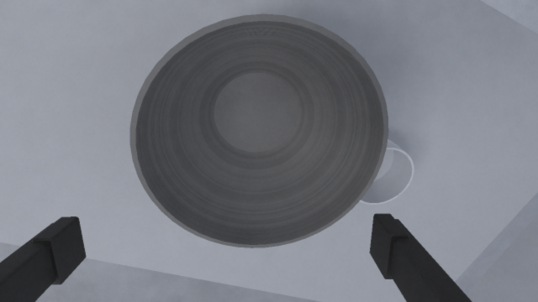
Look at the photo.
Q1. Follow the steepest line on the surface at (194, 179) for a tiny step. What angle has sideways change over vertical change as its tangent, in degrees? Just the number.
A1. 32

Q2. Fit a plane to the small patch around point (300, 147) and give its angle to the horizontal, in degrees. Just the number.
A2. 48

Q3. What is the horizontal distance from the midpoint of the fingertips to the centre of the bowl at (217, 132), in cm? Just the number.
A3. 2.2

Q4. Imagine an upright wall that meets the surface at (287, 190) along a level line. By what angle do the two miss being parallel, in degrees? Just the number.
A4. 34

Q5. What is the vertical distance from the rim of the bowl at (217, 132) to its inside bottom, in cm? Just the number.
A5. 6.7

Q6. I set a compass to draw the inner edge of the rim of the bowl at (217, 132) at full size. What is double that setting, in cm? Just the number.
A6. 14.9

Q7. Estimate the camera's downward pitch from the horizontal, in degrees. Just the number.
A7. 62

